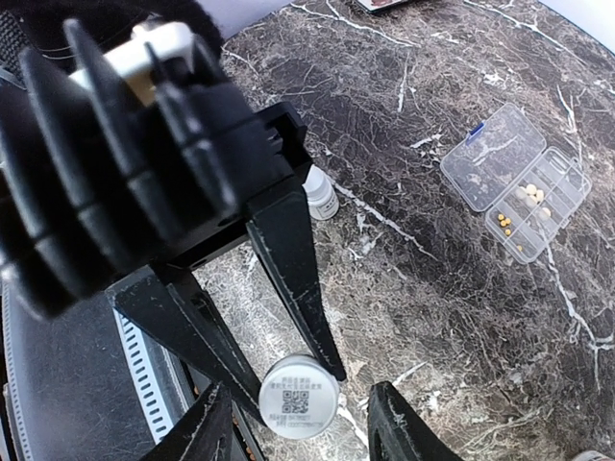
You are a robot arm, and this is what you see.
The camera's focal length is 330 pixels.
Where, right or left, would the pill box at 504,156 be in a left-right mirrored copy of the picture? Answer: left
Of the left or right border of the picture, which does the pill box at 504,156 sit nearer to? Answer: right
